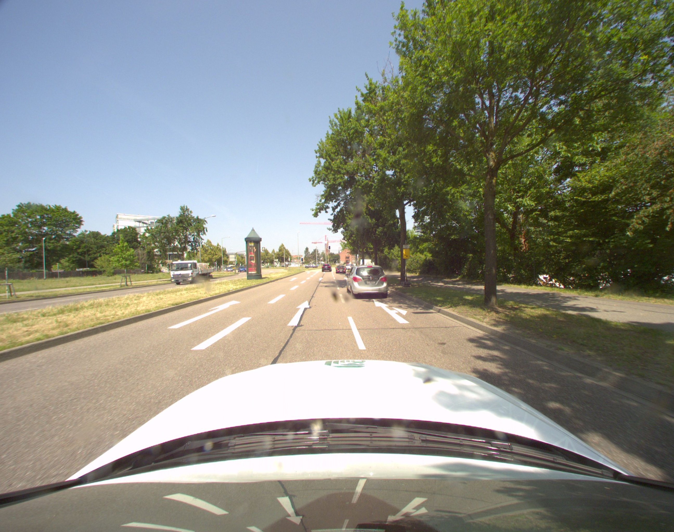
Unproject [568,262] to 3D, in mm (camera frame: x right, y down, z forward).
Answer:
(10898, -97, 12098)

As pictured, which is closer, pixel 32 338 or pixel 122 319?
pixel 32 338

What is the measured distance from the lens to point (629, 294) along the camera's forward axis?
9165 mm

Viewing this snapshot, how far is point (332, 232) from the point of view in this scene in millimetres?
19482

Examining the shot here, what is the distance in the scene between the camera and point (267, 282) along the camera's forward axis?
22189 millimetres

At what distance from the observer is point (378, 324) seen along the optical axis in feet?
21.6

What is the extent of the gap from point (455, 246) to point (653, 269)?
446 inches

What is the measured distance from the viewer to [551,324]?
5.79m

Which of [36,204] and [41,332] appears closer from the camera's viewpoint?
[41,332]

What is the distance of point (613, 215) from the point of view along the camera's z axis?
10903 millimetres

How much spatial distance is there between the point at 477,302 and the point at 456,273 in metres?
12.5

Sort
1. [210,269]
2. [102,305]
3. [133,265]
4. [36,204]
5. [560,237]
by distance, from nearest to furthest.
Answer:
[102,305] → [560,237] → [133,265] → [210,269] → [36,204]

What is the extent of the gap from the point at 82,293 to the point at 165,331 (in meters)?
21.6

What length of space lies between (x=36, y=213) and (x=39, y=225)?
309 centimetres

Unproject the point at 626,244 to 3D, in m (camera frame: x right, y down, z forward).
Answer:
(10.73, -0.74, 9.51)

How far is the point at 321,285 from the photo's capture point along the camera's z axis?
19.5 m

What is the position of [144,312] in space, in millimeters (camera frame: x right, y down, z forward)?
(-6016, 1458, 7693)

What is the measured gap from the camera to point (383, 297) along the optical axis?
11.9m

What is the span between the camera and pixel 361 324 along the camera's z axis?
21.4 ft

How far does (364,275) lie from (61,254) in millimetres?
96155

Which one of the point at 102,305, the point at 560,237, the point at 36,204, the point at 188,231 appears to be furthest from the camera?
the point at 36,204

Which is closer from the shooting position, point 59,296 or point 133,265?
point 59,296

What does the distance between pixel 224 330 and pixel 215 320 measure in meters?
1.43
